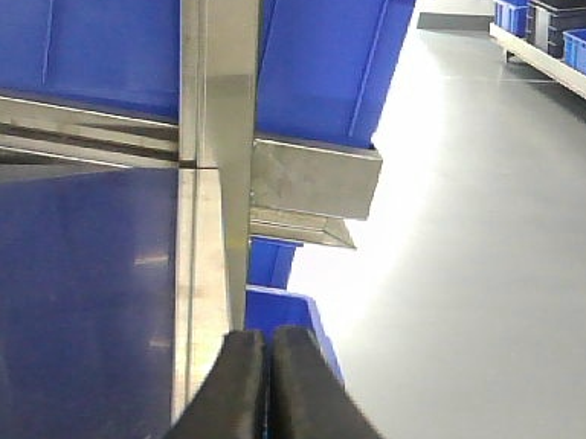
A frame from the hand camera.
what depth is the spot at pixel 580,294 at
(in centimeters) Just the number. 211.0
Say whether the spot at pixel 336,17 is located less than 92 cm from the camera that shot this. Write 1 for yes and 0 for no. 1
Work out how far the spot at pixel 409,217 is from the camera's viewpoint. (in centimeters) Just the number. 248.0
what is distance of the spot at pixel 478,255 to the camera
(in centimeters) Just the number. 227.1
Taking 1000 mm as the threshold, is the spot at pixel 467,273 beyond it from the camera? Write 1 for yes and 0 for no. 1
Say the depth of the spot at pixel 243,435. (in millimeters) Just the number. 86
